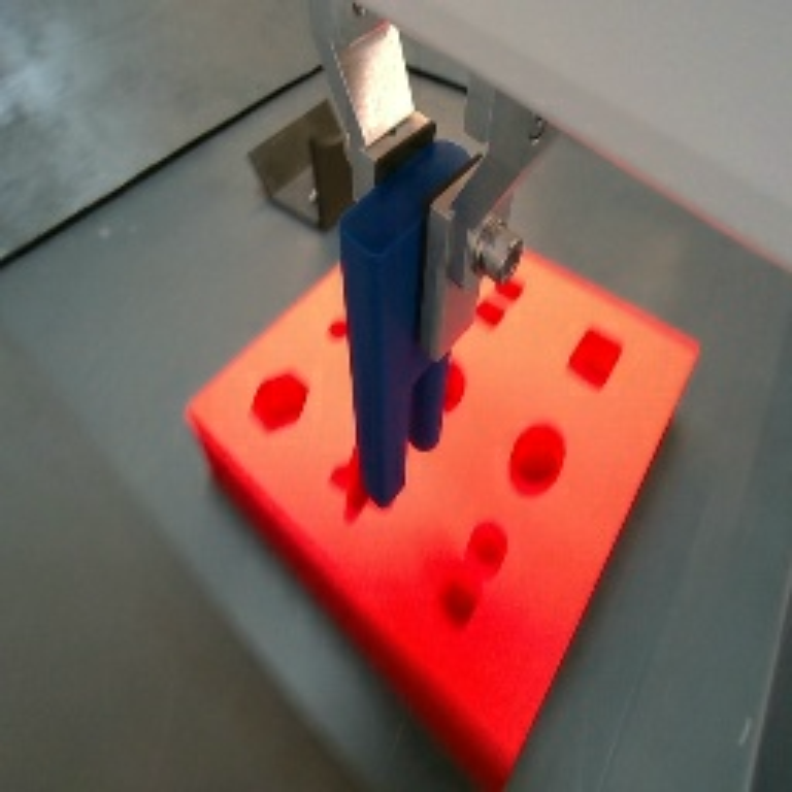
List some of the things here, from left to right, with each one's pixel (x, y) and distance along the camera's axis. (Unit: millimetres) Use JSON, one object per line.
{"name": "metal bracket", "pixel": [301, 168], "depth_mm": 529}
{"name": "red block with holes", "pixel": [468, 592], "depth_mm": 230}

